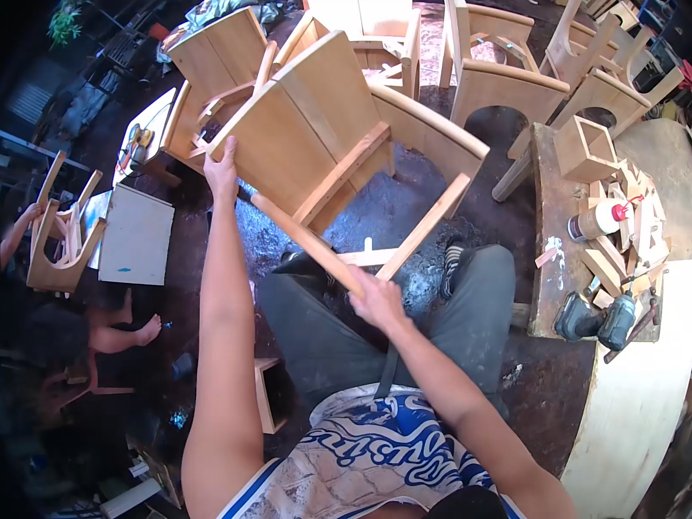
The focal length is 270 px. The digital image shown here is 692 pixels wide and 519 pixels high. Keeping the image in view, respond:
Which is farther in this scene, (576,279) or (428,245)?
(428,245)

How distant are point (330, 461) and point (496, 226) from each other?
1123 millimetres

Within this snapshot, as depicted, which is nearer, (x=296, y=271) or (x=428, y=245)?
(x=296, y=271)

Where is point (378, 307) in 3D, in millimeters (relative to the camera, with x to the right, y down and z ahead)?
(61, 90, 493)

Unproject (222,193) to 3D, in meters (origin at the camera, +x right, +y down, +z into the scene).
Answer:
(-0.233, -0.125, 0.449)

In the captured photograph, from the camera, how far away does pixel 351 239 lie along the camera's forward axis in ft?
3.86

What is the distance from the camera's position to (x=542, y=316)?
0.49 metres

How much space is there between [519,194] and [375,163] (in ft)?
2.51

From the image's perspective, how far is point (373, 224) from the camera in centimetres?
115.7

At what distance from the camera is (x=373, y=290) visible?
1.646ft

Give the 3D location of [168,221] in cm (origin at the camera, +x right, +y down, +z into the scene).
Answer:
(-120.9, -26.8, 150.2)

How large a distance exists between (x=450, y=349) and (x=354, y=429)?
10.37 inches

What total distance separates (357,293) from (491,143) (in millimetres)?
1168

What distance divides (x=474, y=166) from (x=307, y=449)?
0.70 metres

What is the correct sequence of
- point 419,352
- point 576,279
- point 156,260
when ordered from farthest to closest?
point 156,260, point 576,279, point 419,352

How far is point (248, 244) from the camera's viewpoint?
1296mm

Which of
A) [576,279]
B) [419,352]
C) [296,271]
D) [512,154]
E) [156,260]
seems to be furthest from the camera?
[156,260]

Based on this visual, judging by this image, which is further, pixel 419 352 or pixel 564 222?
pixel 564 222

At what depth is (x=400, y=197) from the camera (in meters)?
1.15

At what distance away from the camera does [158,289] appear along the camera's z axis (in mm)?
1444

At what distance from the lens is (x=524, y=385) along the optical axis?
3.004 feet

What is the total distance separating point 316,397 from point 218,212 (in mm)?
433

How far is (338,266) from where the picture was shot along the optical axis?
21.89 inches
